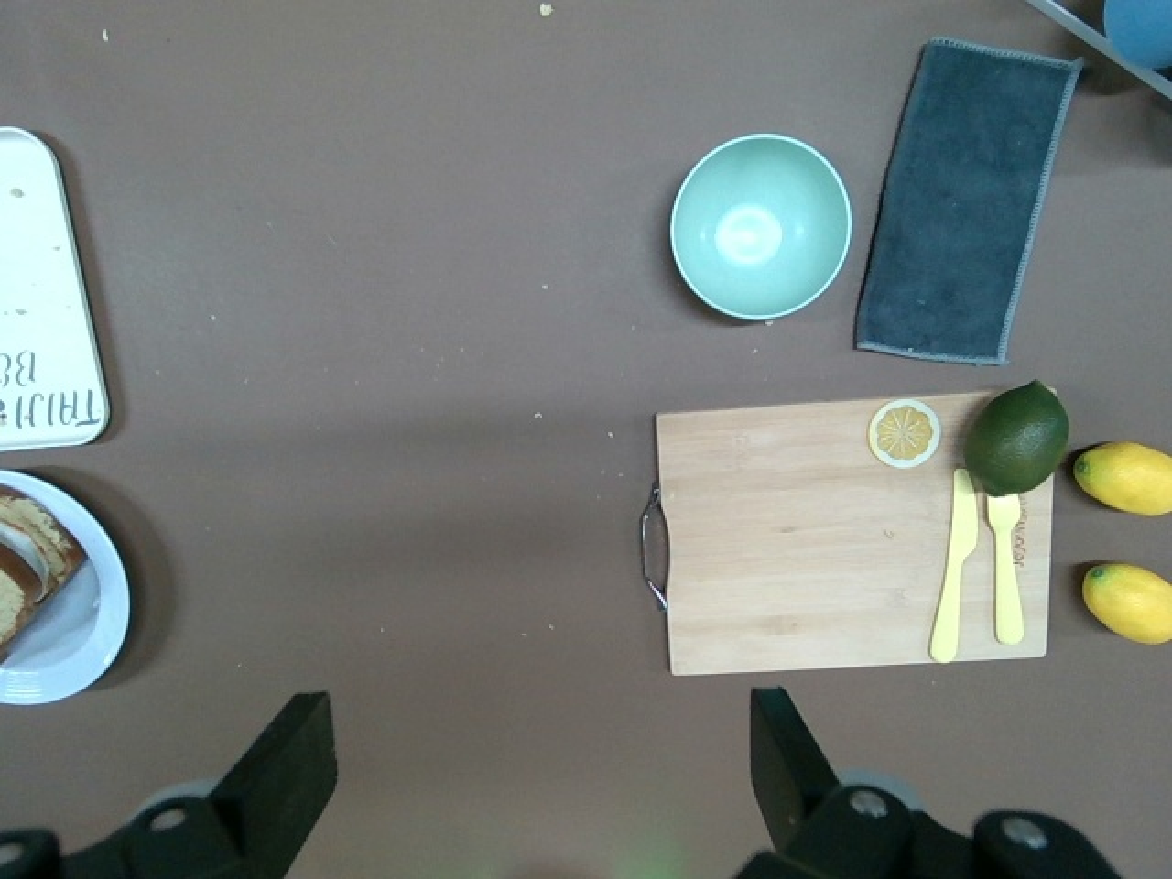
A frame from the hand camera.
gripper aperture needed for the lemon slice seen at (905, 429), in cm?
Roughly 5.9cm.
